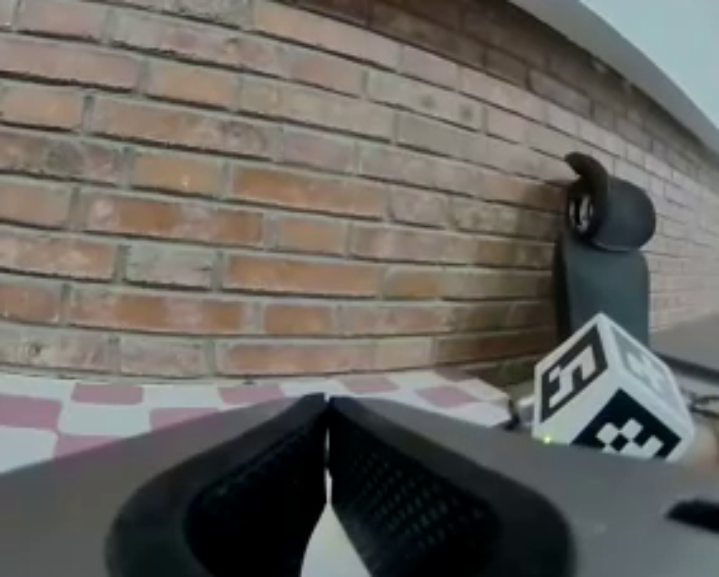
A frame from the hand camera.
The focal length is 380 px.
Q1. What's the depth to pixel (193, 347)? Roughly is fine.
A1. Pixel (193, 347) sits about 19 inches away.

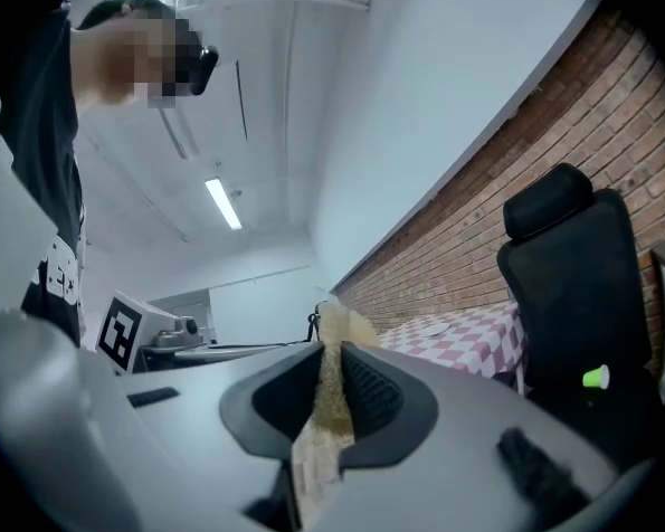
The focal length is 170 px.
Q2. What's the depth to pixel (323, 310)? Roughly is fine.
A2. Pixel (323, 310) sits about 5 inches away.

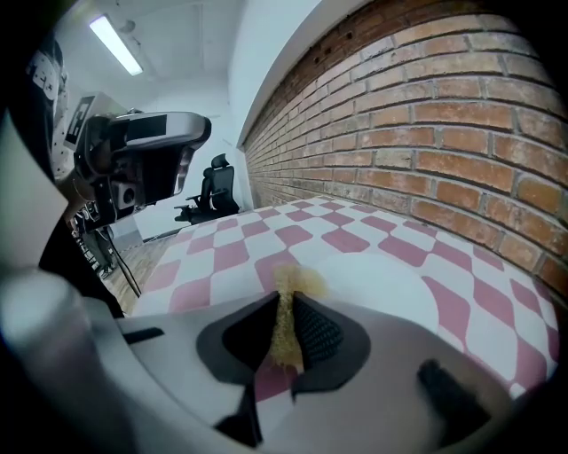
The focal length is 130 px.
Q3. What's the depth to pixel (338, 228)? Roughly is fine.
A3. Pixel (338, 228) sits about 12 inches away.

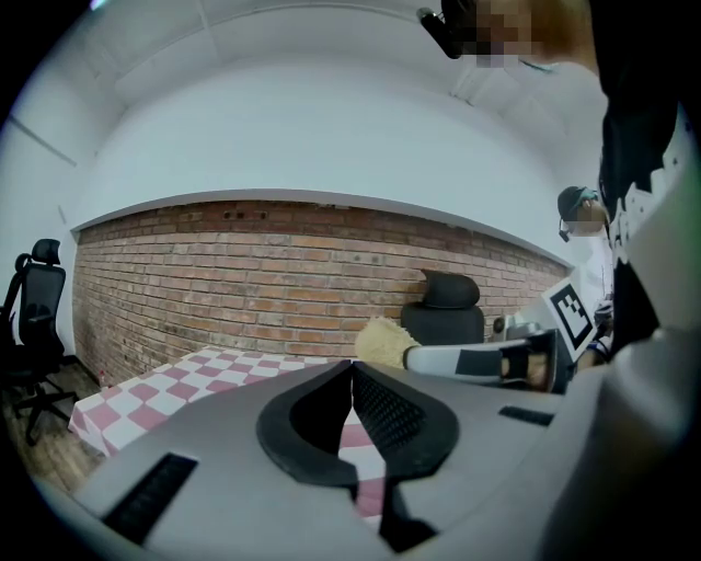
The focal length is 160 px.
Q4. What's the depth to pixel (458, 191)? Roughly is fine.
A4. Pixel (458, 191) sits about 27 inches away.

